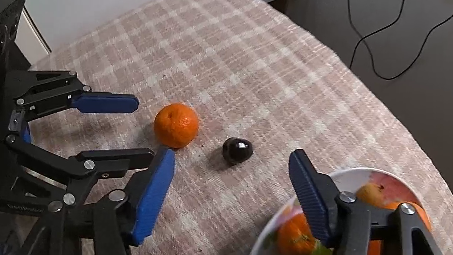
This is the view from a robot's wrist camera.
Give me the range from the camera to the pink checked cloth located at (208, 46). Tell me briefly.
It's about 11 inches away.
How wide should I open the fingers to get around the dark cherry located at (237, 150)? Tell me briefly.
Maybe 1 inch.
